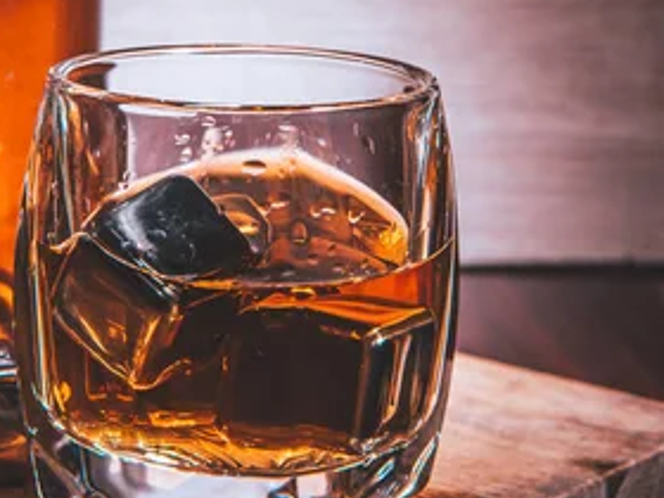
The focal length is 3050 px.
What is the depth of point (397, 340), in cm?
56.6
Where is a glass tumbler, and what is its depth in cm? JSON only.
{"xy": [238, 292], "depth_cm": 55.6}
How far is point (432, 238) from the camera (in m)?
0.584
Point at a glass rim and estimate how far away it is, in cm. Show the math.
Position in the image: (164, 103)
Edges: (50, 74), (435, 79)
Span in the image = √((435 - 50)² + (79 - 74)²) = 385 px
Physical span ≈ 7.5 cm
Distance from the camera = focal length × physical span / span in the image = 3050 × 7.5 / 385 = 59.4 cm
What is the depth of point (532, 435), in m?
0.639
